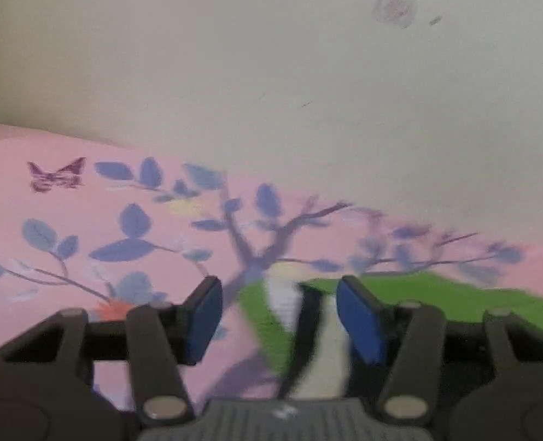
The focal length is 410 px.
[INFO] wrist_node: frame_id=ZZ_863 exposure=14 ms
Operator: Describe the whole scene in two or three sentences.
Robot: A pink surface patterned with bluish leaves, branches and a butterfly fills much of the view, with a plain pale area above it. A piece of green, white and black material lies at the lower right. The dark fingers of a gripper with blue inner pads reach in from the bottom edge.
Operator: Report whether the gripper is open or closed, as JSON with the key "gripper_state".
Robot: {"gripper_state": "open"}
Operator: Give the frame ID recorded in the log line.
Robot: The frame ID is ZZ_863.
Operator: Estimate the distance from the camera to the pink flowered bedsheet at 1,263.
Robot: 24.9 cm.
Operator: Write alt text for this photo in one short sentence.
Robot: A dark gripper in front of a pink surface printed with leafy branches and a butterfly.
